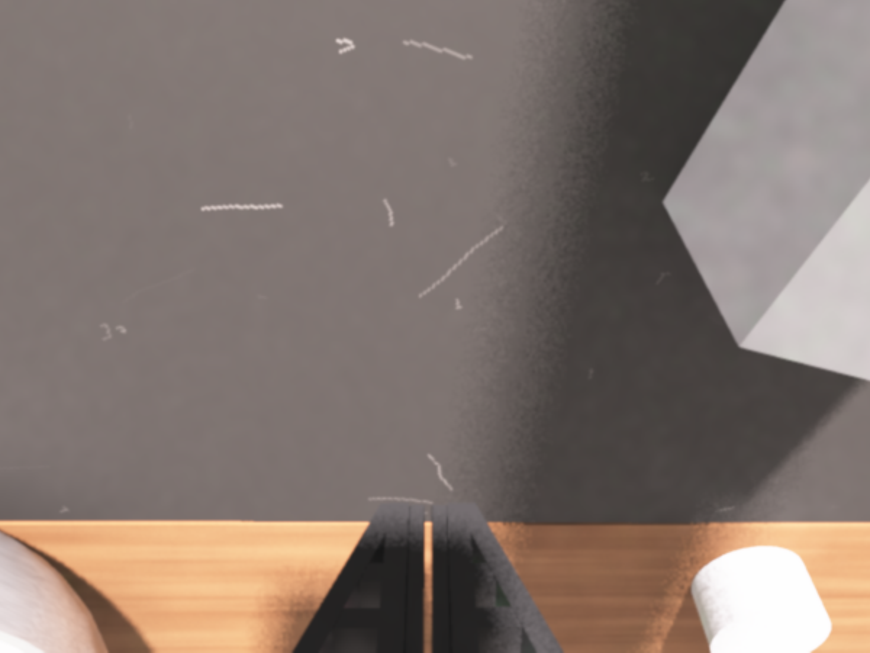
The lateral correction needed for the cap is to the right.
The TCP must translate sideways to align with the spot at pixel <828, 514>, by 9.5 cm right.
Straight-line range from the fingertips to the spot at pixel <36, 578>: 8.8 cm.
Getting the TCP in line with the spot at pixel <711, 245> takes 4.0 cm right and 3.4 cm up.
